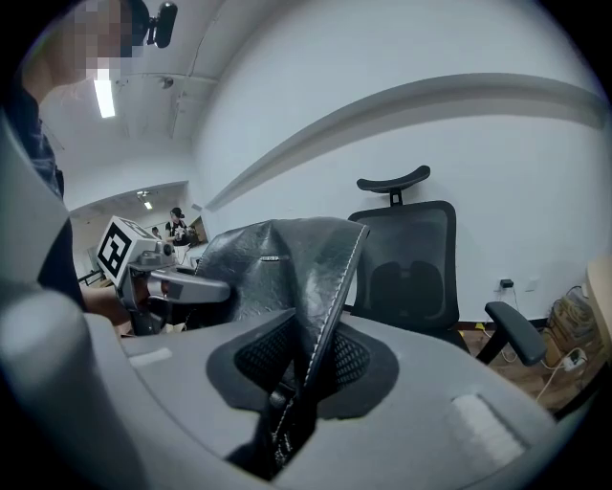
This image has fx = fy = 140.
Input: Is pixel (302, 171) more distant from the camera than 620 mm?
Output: Yes
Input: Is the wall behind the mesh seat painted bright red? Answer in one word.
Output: No
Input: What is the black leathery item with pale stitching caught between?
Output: The gripper's jaws
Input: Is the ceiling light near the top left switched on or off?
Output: On
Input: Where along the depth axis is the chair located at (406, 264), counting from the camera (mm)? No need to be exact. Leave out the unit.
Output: 544
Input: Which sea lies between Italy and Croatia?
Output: The Adriatic Sea
